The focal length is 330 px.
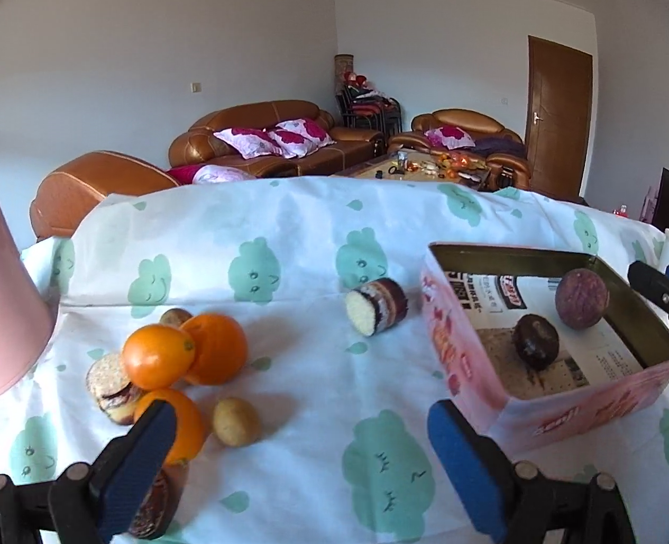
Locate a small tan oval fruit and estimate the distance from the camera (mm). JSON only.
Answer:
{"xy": [236, 419], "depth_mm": 136}

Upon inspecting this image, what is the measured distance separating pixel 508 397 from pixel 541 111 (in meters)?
4.527

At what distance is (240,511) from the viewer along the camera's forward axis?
11.0 cm

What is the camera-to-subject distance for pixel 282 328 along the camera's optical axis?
221 millimetres

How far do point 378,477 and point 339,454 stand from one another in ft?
0.077

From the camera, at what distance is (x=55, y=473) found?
101 mm

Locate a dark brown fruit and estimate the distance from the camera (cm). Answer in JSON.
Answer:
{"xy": [534, 341], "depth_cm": 17.9}

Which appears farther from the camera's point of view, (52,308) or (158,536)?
(52,308)

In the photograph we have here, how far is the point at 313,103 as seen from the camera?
342.2 cm

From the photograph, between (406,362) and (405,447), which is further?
(406,362)

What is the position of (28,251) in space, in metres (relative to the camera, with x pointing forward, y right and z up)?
(0.293, -0.411, 0.047)

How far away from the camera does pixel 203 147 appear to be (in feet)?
7.003

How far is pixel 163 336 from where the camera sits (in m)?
0.138

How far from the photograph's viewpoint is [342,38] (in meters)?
3.742

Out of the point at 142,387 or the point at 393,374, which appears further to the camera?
the point at 393,374

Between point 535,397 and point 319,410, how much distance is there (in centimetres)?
13.8

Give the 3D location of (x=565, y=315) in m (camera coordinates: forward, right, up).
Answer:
(0.219, 0.195, -0.029)

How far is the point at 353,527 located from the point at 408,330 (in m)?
0.139

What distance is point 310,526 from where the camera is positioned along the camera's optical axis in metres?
0.107
